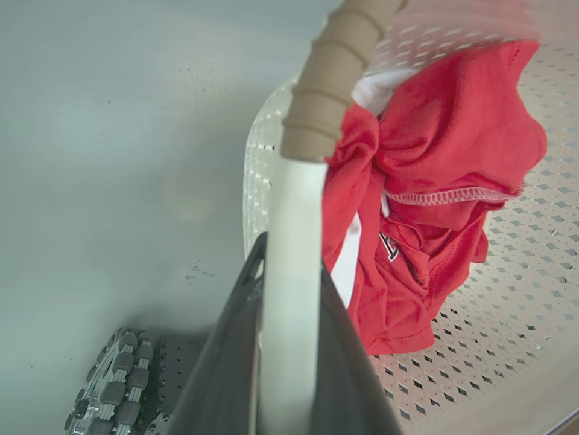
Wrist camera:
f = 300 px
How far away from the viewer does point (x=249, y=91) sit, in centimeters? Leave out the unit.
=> 34
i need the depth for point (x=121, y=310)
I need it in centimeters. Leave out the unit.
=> 38
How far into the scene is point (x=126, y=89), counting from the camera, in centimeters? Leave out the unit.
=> 32
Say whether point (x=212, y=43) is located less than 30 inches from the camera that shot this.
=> Yes.
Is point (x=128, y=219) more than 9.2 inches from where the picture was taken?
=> Yes.
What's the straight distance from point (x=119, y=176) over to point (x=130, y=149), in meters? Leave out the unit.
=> 0.03
